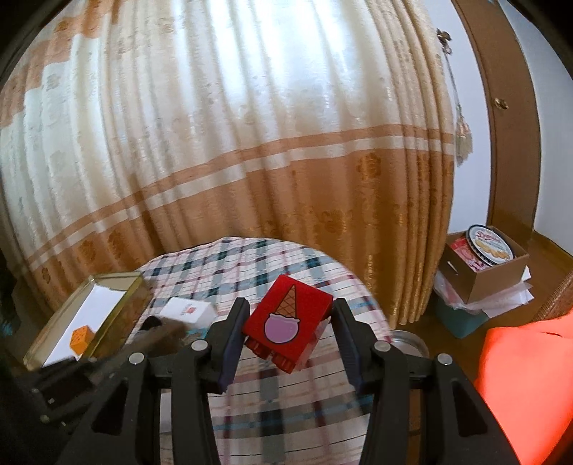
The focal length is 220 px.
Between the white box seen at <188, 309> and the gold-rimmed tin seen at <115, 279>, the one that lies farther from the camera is the gold-rimmed tin.
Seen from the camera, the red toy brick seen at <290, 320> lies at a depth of 9.8 cm.
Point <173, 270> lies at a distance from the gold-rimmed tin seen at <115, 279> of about 13.9 cm.
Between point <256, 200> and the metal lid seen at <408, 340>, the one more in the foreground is point <256, 200>.
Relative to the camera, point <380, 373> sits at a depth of 6.4 cm.
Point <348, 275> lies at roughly 28.7 cm from the camera.
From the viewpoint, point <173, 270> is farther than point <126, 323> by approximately 15.3 cm.
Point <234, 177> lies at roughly 44.8 cm from the camera.
